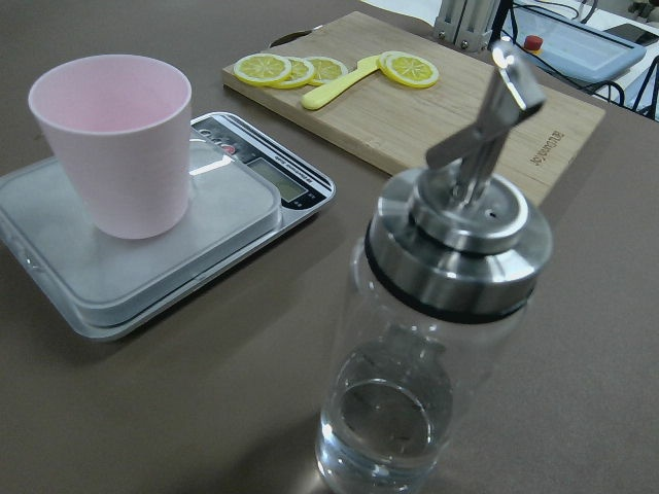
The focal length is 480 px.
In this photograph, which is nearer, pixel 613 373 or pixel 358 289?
pixel 358 289

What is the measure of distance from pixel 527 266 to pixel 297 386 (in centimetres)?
17.9

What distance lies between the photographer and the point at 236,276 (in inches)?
12.70

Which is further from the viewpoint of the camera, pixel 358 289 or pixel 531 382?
pixel 531 382

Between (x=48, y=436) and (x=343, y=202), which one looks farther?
(x=343, y=202)

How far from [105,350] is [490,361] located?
221mm

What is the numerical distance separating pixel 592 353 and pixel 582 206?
0.509 ft

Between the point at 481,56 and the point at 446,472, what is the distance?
1.670 ft

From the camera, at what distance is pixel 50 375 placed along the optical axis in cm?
26.2

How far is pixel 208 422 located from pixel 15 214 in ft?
0.58

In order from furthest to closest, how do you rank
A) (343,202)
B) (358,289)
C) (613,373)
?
(343,202)
(613,373)
(358,289)

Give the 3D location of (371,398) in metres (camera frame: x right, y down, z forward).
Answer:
(0.014, 0.055, 0.170)

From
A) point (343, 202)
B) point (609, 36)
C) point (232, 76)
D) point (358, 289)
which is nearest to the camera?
point (358, 289)

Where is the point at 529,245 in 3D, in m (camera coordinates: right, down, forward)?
(0.054, 0.000, 0.130)

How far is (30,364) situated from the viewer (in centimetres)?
26.5

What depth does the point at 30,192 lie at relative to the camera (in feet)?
1.00

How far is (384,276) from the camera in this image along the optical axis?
0.446ft

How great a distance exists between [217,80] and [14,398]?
0.36m

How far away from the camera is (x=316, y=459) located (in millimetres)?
245

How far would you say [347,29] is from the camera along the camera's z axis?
57.7 cm

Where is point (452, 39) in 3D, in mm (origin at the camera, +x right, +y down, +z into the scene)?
(154, -261, 602)

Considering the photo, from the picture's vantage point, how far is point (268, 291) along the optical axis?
1.038 ft

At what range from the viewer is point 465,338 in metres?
0.14
